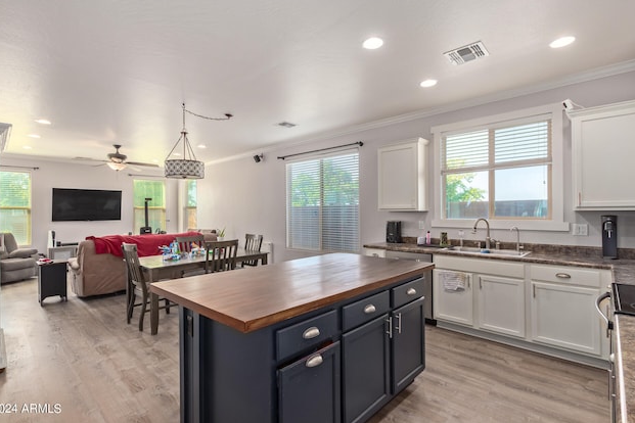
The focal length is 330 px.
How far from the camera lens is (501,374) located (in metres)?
2.67

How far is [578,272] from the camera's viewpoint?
275cm

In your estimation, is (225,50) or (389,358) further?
(225,50)

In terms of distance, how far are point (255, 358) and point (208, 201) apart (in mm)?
7425

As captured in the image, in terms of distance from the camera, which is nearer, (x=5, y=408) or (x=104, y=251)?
(x=5, y=408)

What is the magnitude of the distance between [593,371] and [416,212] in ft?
7.60

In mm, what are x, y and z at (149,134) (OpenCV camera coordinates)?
(-2727, -1256, 5310)

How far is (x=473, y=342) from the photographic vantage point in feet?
10.8

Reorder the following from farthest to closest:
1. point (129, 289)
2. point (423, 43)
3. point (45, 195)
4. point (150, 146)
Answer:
point (45, 195) → point (150, 146) → point (129, 289) → point (423, 43)

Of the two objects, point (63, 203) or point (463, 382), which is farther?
point (63, 203)

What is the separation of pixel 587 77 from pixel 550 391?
9.20 ft

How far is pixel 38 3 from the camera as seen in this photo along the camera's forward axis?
1.97m

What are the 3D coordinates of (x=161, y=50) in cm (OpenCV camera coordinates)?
(-123, -127, 257)

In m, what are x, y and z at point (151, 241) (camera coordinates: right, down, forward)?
(-2.61, 0.47, 5.15)

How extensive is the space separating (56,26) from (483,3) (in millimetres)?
2802

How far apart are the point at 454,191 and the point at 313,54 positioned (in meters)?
2.48

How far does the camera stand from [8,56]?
2.64 meters

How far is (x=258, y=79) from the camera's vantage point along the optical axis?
125 inches

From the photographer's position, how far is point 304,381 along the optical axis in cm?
152

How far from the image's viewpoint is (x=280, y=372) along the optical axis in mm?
1401

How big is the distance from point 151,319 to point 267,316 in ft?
9.23

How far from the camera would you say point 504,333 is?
10.4 ft

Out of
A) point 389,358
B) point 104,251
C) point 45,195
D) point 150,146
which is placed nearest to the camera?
point 389,358
